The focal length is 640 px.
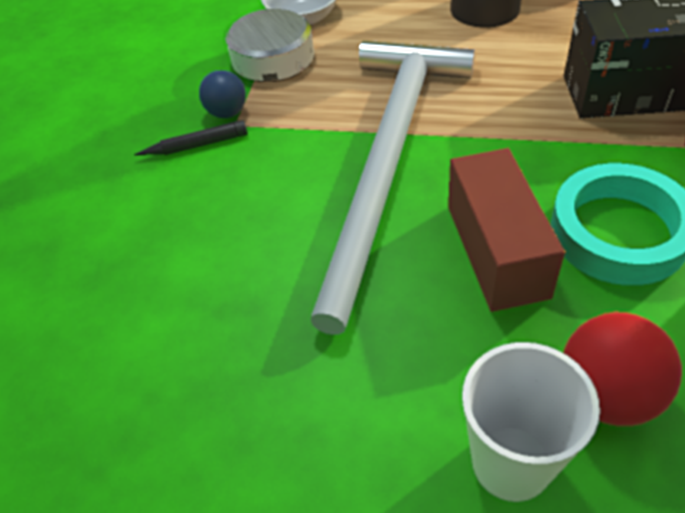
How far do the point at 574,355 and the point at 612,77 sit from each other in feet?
0.944

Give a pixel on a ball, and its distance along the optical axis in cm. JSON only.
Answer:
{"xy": [222, 94], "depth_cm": 58.1}

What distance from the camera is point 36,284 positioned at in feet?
1.640

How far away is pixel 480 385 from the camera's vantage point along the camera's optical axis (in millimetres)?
337

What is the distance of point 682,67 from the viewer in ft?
1.723

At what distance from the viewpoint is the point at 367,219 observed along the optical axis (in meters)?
0.478

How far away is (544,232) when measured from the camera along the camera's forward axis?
416mm

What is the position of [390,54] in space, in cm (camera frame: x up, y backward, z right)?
(19.5, -61.9, 4.6)

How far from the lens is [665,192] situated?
46.9cm

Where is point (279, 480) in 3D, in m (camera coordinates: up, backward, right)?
(-0.135, -0.379, -0.038)

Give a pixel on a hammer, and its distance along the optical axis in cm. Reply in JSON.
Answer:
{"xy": [381, 166], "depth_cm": 51.3}

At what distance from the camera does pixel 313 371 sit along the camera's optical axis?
426mm

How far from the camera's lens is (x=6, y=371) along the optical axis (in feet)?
1.478
